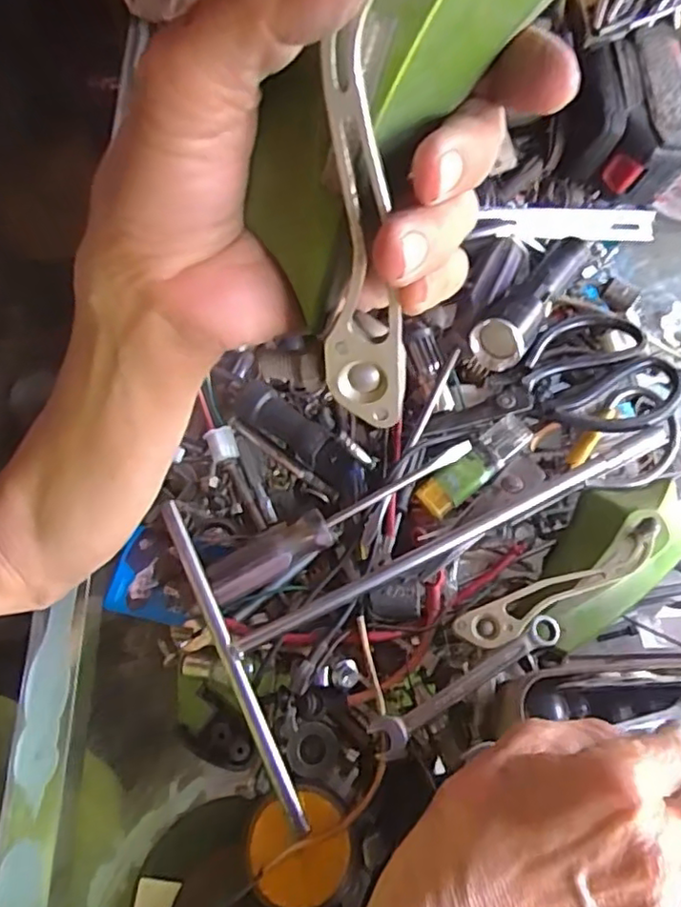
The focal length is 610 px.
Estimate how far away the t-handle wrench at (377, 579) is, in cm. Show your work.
Edges: (161, 510), (665, 433)
Actual span parallel to the image plane ≈ 29.4 cm
Span in pixels = √((665 − 161)² + (510 − 433)²) = 510 px
Depth = focal length × actual span / span in pixels = 610 × 29.4 / 510 = 35.2 cm
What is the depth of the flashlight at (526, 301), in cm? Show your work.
Edges: (570, 239), (479, 370)
Actual span parallel to the image plane ≈ 10.9 cm
Span in pixels = √((570 − 479)² + (370 − 239)²) = 160 px
Depth = focal length × actual span / span in pixels = 610 × 10.9 / 160 = 41.6 cm
